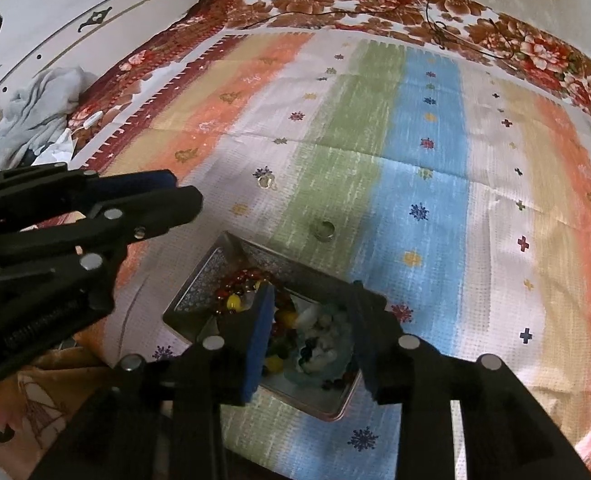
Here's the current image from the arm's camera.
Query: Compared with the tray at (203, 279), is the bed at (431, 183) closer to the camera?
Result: no
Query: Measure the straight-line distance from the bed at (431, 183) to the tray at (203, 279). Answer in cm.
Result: 27.0
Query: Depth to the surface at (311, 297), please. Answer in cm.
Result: 24.1
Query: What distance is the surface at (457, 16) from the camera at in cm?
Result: 54.6
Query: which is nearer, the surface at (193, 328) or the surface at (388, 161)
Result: surface at (193, 328)
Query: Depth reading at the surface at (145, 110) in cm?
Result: 45.9
